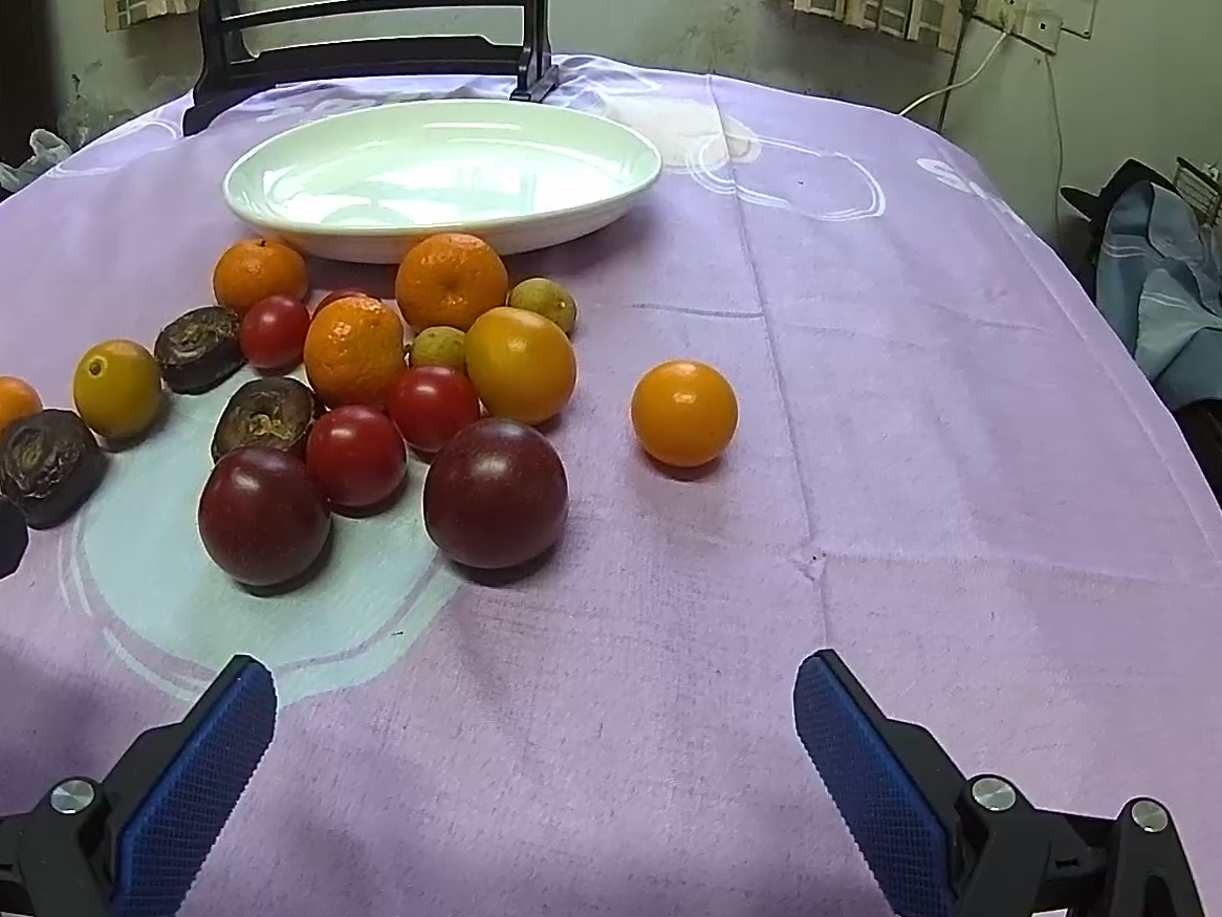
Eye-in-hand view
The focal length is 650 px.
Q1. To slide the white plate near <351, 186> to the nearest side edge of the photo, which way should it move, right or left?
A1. left

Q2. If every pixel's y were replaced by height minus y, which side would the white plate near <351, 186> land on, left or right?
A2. left

